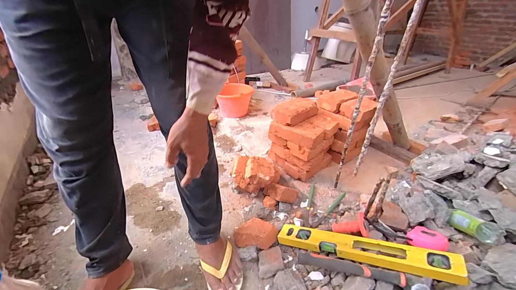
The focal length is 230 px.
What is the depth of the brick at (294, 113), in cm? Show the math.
Edge pixels: (272, 120), (315, 102)
True size ≈ 19.5 cm
Size in pixels = √((315 - 272)² + (120 - 102)²) = 47 px
Distance = focal length · true size / size in pixels = 230 · 19.5 / 47 = 95.4 cm
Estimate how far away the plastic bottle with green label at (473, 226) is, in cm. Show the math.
Edge pixels: (448, 218), (504, 239)
True size ≈ 16.7 cm
Size in pixels = √((504 - 448)² + (239 - 218)²) = 60 px
Distance = focal length · true size / size in pixels = 230 · 16.7 / 60 = 64.0 cm
